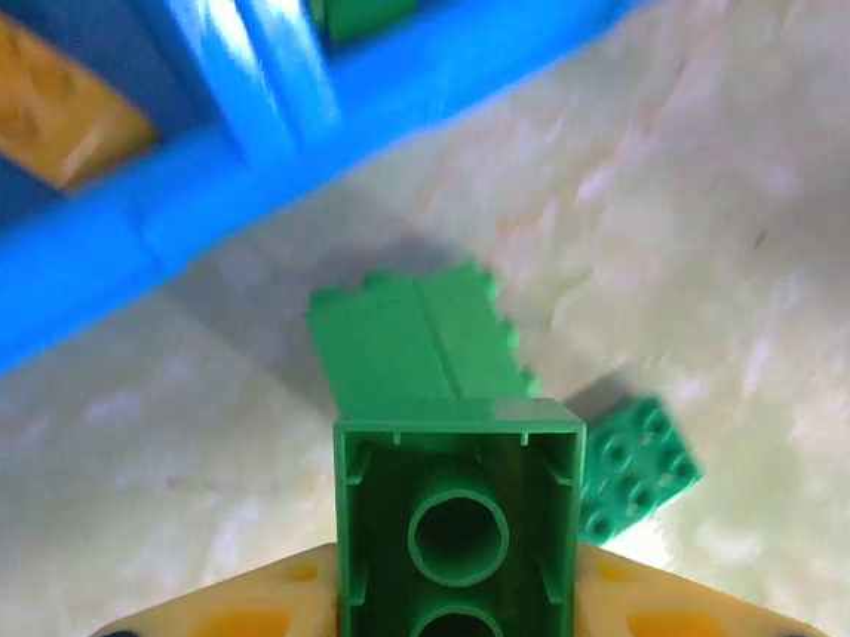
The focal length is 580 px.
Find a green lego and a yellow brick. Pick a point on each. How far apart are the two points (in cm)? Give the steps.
Green lego: pixel (641, 466), depth ≈ 18.2 cm
Yellow brick: pixel (48, 115), depth ≈ 16.2 cm
Gap across the image ≈ 20.1 cm
Depth gap = 18.2 - 16.2 = 2.0 cm
Distance = √(gap across the image² + depth gap²) = √(20.1² + 2.0²) = 20.2 cm
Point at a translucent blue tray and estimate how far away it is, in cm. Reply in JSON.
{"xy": [261, 112], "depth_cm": 12.6}
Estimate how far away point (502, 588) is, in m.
0.096
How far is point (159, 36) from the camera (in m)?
0.180
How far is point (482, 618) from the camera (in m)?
0.084
